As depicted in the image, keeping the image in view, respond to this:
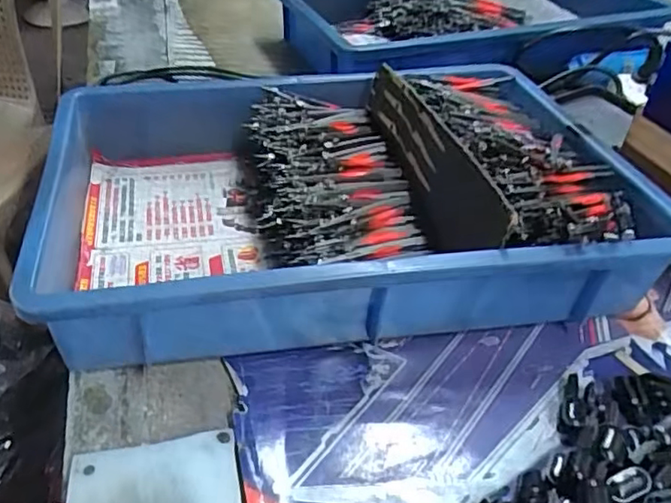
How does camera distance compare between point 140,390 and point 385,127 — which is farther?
point 385,127

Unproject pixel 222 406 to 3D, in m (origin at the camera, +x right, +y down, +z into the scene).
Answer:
(-0.071, 0.097, 0.367)

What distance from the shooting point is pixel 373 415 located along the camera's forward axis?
378 millimetres

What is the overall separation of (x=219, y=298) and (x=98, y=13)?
78.5 centimetres

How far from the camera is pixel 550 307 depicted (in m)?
0.440

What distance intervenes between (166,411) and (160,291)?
85 mm

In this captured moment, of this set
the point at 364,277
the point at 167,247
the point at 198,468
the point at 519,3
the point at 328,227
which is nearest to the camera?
the point at 198,468

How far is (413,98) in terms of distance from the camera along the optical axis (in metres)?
0.505

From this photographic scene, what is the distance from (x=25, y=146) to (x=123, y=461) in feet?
3.064

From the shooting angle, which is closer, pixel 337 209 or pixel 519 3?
pixel 337 209

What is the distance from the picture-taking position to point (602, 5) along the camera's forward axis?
0.787 m

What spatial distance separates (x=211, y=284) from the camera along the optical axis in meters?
0.335

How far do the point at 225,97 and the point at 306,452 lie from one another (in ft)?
1.150

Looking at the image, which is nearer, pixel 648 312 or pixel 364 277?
pixel 364 277

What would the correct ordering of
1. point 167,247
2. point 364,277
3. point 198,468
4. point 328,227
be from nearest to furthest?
point 198,468
point 364,277
point 328,227
point 167,247

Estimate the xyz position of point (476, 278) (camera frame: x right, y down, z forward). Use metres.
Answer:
(0.086, 0.017, 0.385)

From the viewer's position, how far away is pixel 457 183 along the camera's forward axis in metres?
0.453

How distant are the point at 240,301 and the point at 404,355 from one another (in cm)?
13.0

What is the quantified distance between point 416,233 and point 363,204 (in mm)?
45

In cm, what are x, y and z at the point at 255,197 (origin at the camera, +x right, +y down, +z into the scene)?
(-7.2, -4.8, 52.5)

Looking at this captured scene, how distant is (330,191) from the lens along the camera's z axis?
450 mm

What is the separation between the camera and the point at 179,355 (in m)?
0.377

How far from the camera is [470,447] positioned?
14.42 inches
